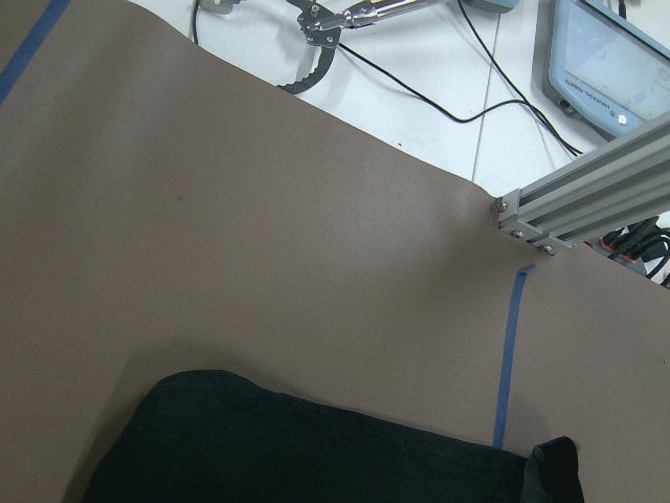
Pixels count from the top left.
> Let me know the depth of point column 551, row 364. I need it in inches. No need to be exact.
16 in.
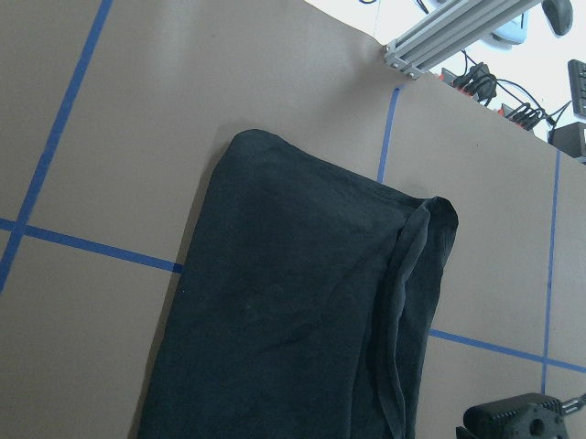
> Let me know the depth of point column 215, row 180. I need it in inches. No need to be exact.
19 in.
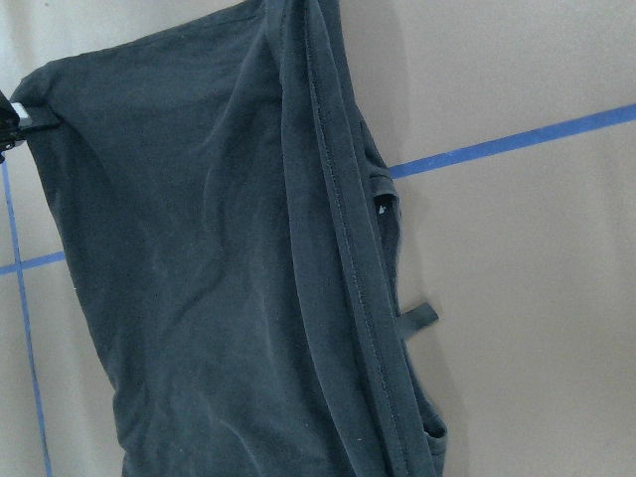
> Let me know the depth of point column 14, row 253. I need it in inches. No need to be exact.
22 in.
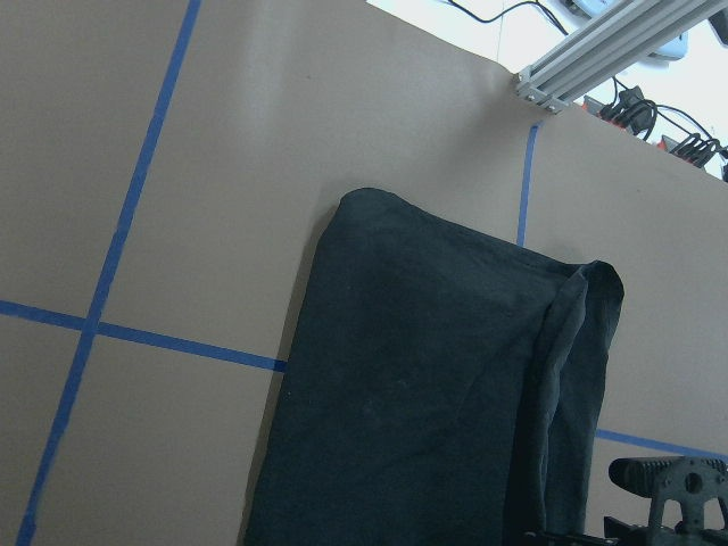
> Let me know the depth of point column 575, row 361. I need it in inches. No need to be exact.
23 in.
